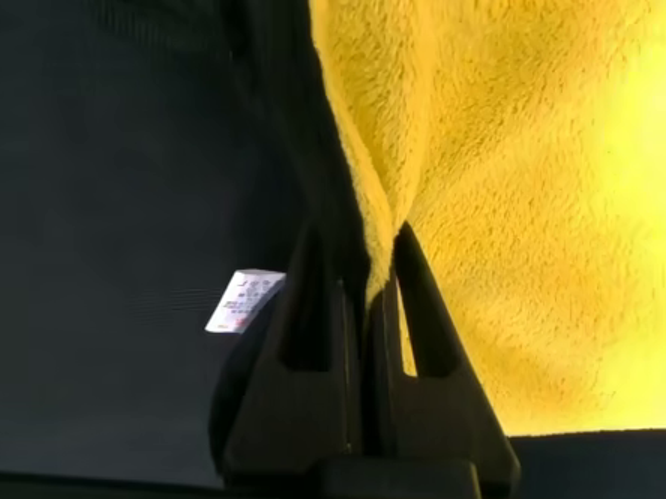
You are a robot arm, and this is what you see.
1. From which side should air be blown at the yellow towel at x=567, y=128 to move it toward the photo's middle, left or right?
Right
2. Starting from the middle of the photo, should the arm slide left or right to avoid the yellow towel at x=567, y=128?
Left
